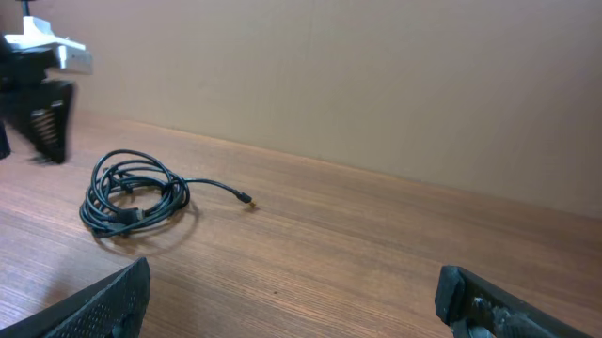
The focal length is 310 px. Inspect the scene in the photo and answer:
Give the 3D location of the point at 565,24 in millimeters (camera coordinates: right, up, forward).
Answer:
(403, 216, 456)

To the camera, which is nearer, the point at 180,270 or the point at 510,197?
the point at 180,270

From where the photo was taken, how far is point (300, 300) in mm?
316

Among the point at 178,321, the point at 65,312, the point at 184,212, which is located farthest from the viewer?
the point at 184,212

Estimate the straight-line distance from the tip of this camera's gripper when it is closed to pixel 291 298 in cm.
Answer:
24.6

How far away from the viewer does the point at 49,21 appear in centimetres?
74.2

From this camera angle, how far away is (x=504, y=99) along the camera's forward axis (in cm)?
51.7

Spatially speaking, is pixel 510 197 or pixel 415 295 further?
pixel 510 197

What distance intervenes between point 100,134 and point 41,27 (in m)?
0.400

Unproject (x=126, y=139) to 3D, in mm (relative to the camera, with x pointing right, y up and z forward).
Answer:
(-373, 62, 660)

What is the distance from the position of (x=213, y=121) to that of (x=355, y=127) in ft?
1.073

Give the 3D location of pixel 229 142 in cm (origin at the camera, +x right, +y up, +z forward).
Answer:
(-15.8, 5.9, 69.9)

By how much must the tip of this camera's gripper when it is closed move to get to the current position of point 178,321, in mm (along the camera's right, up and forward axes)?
(-111, -108, 187)

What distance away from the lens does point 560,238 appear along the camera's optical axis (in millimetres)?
467

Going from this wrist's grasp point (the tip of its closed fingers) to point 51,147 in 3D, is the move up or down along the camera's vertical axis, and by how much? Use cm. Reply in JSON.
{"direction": "up", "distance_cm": 5.4}

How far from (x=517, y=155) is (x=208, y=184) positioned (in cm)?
54.8

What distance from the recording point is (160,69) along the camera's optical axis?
2.303 ft

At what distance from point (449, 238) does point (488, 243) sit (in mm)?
57

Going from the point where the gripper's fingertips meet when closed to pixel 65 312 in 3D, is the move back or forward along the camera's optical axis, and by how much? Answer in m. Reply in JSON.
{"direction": "back", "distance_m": 0.033}

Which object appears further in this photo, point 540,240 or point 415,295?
point 540,240

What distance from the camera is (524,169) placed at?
0.548m

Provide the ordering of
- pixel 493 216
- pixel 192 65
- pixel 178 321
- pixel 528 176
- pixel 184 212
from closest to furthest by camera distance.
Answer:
pixel 178 321 < pixel 184 212 < pixel 493 216 < pixel 528 176 < pixel 192 65

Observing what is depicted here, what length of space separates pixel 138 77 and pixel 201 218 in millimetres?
486

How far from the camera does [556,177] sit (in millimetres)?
537

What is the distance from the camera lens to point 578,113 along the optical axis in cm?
49.3

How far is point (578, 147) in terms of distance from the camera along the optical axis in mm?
511

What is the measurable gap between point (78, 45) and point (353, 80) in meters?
0.428
